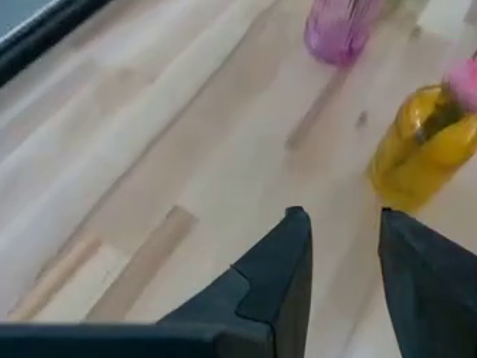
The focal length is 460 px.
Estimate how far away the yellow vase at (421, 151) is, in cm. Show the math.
Physical span ≈ 5.7 cm
Edges: (389, 129), (452, 173)
Span in the image = sqrt((452 - 389)^2 + (173 - 129)^2) = 77 px
Depth = focal length * physical span / span in the image = 460 * 5.7 / 77 = 34.1 cm
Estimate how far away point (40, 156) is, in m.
0.364
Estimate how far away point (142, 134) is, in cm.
39.0
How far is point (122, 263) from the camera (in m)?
0.334
